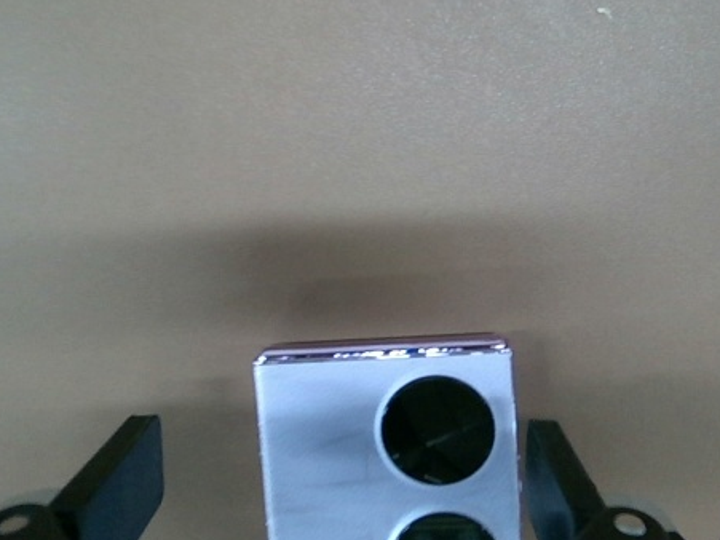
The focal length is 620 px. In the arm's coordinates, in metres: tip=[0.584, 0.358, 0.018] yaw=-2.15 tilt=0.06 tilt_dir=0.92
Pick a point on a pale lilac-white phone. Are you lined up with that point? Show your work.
Pale lilac-white phone: pixel (332, 464)
Where the gripper would land: (348, 424)
Offset right in the image: about -0.005 m
Offset up in the image: about -0.011 m
Image right, in the arm's axes = (cos(yaw), sin(yaw)) = (cos(-2.15), sin(-2.15)) = (-0.547, -0.837)
Image up, in the arm's axes = (-sin(yaw), cos(yaw)) = (0.837, -0.547)
Move = offset right * image right + offset up * image up = -0.005 * (-0.547, -0.837) + (-0.011) * (0.837, -0.547) = (-0.006, 0.010) m
Goal = tip + move = (0.584, 0.358) + (-0.006, 0.010) = (0.578, 0.368) m
Distance to move = sqrt((-0.006)^2 + 0.010^2) = 0.012 m
Lined up (within 0.02 m)? 0.012 < 0.02, so yes
